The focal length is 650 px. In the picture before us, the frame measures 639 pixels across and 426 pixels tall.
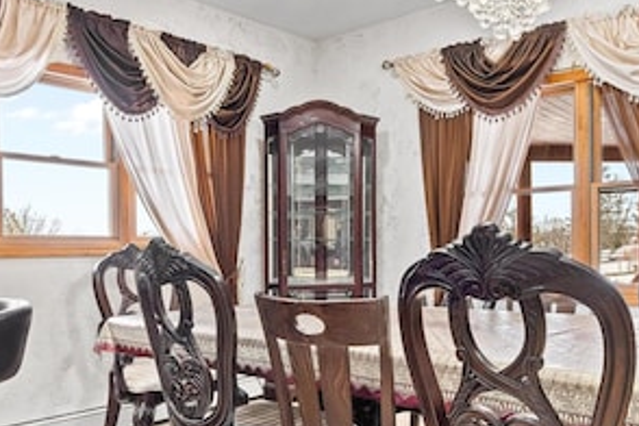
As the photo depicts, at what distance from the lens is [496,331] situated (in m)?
2.10

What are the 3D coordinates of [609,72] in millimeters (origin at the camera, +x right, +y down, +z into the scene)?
(1537, -735, 3327)

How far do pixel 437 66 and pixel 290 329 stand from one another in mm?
2905

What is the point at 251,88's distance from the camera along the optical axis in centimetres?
440

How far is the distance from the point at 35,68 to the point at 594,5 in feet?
9.64

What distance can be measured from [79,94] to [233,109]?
91cm

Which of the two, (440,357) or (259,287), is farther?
(259,287)

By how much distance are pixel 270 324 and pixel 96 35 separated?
2592mm

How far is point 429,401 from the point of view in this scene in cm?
136

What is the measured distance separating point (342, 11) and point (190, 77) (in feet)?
3.67

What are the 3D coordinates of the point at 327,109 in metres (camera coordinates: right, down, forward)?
(0.07, -0.66, 4.26)

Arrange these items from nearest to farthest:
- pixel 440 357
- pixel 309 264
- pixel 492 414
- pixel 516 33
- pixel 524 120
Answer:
pixel 492 414, pixel 440 357, pixel 516 33, pixel 524 120, pixel 309 264

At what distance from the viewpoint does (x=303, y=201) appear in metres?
4.40

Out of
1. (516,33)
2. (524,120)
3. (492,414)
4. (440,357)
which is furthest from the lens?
(524,120)

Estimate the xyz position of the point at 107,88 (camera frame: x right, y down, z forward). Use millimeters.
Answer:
(-1132, -667, 3697)

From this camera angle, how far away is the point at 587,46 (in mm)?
3409

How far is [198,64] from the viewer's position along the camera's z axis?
4122 mm

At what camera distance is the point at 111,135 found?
3.95 meters

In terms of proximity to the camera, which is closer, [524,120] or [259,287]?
[524,120]

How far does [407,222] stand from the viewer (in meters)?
4.38

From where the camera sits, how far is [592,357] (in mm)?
1520

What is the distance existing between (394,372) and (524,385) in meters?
0.44
